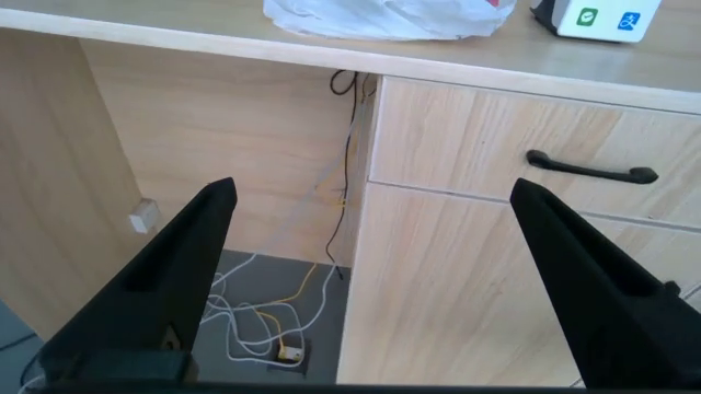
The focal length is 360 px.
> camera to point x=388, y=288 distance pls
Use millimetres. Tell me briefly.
The camera sees point x=388, y=288 at a depth of 538 millimetres.
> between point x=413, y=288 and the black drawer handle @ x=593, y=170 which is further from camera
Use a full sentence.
Ranking point x=413, y=288 and the black drawer handle @ x=593, y=170 by depth, the farther comes out as point x=413, y=288.
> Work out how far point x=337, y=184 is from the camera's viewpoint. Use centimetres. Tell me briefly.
Point x=337, y=184 has a depth from the camera of 103.3 centimetres.
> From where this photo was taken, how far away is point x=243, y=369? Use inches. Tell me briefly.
Measured from the camera, point x=243, y=369 is 40.4 inches away.
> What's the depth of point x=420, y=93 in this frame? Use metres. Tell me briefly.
The distance between the lens and point x=420, y=93 is 0.330 metres.
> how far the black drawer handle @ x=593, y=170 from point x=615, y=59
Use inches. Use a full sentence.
In the real scene, the black drawer handle @ x=593, y=170 and point x=615, y=59 are separated by 4.3 inches, point to point.
